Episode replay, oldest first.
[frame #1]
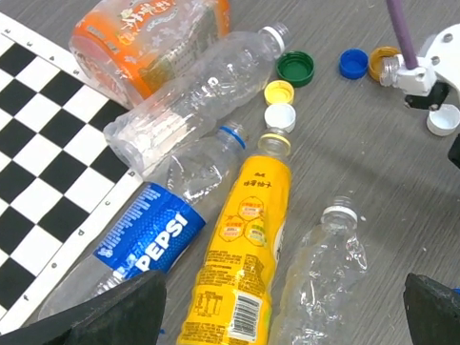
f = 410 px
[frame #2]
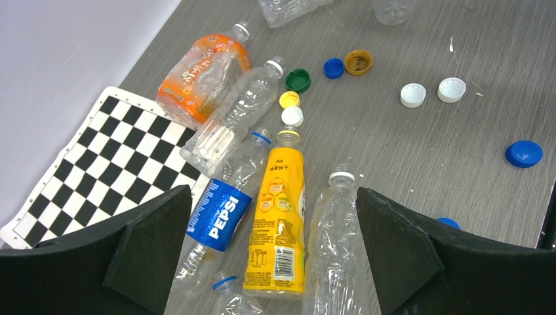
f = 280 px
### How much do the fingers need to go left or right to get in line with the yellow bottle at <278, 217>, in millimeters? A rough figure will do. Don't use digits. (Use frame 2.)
right: four millimetres

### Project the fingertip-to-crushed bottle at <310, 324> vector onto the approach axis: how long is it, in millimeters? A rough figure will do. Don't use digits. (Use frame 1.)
fifty-nine millimetres

